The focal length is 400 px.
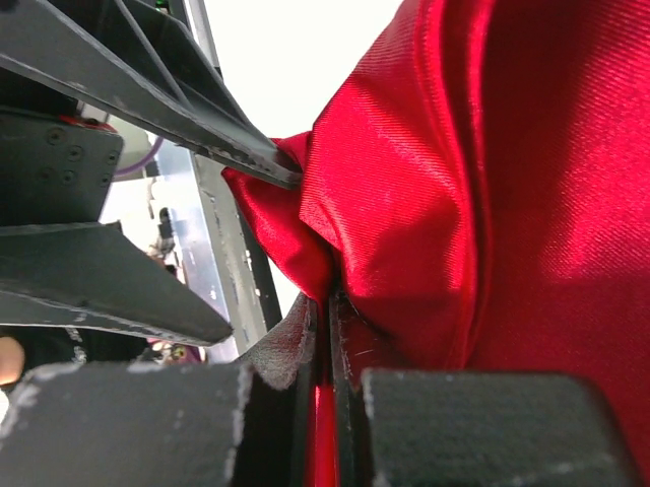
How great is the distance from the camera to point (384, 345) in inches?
3.52

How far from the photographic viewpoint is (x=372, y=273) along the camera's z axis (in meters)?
0.112

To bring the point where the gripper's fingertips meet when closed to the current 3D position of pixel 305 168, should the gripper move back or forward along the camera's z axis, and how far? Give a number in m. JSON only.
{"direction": "back", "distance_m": 0.028}

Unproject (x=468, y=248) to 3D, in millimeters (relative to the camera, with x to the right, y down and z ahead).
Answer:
(33, 1, 97)

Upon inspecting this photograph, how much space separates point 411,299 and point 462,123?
1.87 inches

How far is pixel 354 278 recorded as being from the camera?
0.114m

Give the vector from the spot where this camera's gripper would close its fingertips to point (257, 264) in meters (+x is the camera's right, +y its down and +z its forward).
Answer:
(-0.053, -0.002, 0.145)

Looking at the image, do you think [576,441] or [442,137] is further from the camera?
[442,137]

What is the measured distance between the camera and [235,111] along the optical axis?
0.435 feet

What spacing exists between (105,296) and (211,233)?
25.4cm

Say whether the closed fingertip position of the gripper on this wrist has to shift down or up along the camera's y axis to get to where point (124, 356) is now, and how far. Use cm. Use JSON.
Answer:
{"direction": "down", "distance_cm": 26.5}

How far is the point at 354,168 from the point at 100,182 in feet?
0.359

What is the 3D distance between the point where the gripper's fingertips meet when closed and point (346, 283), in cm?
3.2

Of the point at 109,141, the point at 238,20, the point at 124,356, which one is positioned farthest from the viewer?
the point at 124,356

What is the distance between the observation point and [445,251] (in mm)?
102

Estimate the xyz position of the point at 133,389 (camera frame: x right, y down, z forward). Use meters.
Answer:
(-0.017, 0.013, 0.034)

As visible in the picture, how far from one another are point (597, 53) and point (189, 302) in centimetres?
13.4

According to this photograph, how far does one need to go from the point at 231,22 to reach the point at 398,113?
194mm

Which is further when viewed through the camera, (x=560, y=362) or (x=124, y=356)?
(x=124, y=356)

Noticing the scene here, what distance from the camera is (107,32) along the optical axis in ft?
0.390

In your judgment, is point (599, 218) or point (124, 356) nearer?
point (599, 218)

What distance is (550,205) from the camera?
8.5 cm

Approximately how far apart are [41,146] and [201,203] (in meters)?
0.262

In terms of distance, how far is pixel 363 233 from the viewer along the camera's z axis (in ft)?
0.365

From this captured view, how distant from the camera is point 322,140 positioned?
11.5 cm

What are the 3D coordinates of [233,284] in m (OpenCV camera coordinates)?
(-0.085, 0.035, 0.348)

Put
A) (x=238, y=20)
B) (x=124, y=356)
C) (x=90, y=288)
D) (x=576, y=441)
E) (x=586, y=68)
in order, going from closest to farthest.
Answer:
1. (x=576, y=441)
2. (x=586, y=68)
3. (x=90, y=288)
4. (x=238, y=20)
5. (x=124, y=356)
